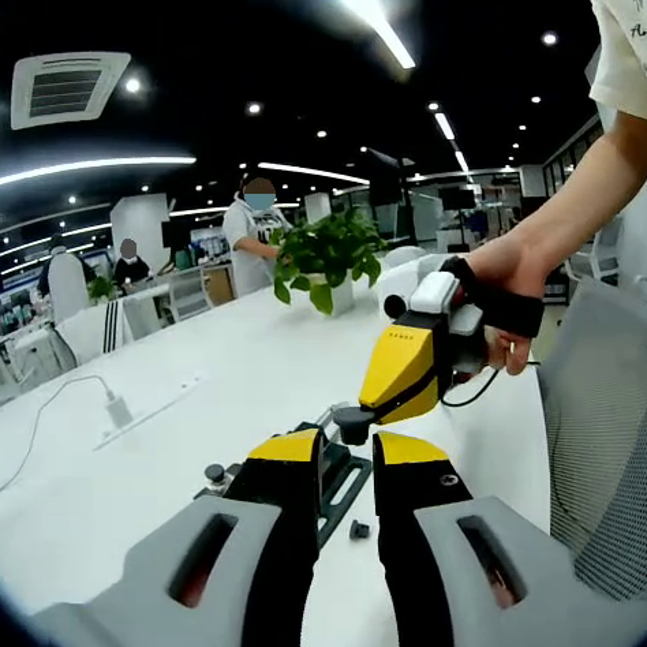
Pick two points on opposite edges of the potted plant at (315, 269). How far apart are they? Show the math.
Real size ≈ 28.8 cm
Endpoints: (275, 281), (372, 253)
Size in the image = √((372 − 275)² + (281 − 253)²) = 101 px
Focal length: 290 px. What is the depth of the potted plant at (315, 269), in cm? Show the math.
Depth = focal length × real size ÷ size in the image = 290 × 28.8 ÷ 101 = 82.7 cm
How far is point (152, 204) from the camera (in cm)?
428.2
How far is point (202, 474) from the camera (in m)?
0.28
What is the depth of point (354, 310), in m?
0.87
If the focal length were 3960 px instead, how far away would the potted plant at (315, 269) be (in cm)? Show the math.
Depth = focal length × real size ÷ size in the image = 3960 × 28.8 ÷ 101 = 1129.2 cm
